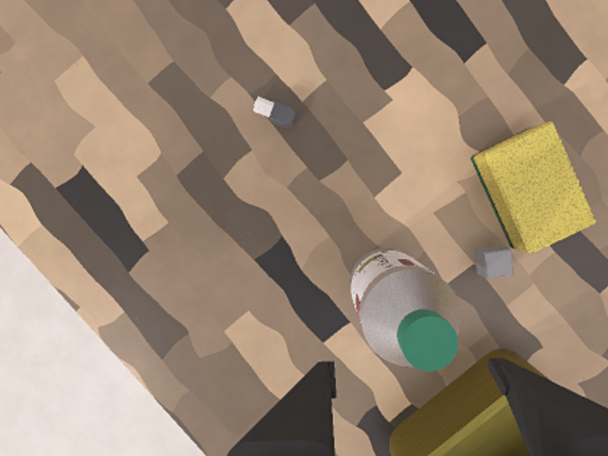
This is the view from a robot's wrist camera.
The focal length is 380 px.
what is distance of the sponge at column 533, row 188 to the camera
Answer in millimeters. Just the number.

290

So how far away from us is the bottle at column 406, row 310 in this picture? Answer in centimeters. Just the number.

22

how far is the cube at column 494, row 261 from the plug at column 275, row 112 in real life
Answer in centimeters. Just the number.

22

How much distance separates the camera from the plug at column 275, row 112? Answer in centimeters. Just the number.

31

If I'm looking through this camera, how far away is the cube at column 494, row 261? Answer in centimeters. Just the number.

31

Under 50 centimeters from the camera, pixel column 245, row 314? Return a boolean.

true

